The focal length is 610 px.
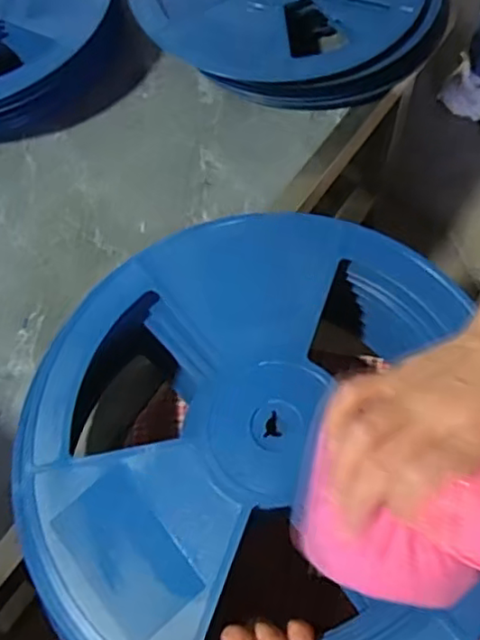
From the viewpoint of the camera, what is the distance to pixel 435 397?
0.322 meters

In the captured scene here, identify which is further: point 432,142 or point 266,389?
point 432,142

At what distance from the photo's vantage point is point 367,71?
24.70 inches

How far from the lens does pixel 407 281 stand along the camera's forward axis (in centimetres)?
44.0

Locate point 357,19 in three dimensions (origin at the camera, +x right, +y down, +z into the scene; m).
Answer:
(0.126, -0.320, 0.648)

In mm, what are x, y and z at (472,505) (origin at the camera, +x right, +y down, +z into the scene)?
(111, 88, 291)

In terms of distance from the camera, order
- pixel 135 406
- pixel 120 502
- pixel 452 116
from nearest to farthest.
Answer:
1. pixel 120 502
2. pixel 135 406
3. pixel 452 116

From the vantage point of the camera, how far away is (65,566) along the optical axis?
37.7 centimetres

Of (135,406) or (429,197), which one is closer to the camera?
(135,406)

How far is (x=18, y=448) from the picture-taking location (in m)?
0.419

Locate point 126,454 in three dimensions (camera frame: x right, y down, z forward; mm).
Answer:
(-72, 86, 395)

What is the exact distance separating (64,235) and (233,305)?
273 millimetres

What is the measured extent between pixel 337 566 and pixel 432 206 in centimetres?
92.2

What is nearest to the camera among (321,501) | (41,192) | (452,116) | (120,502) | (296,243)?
(321,501)

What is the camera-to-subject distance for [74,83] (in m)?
0.668

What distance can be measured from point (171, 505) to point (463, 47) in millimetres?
1166

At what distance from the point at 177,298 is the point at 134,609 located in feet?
0.663

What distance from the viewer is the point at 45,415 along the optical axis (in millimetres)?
415

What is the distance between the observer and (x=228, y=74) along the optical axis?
624 millimetres

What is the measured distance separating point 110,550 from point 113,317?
15.7cm

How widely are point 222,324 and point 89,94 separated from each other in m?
0.390

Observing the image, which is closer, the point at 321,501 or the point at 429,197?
the point at 321,501

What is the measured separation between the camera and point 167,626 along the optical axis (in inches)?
14.01
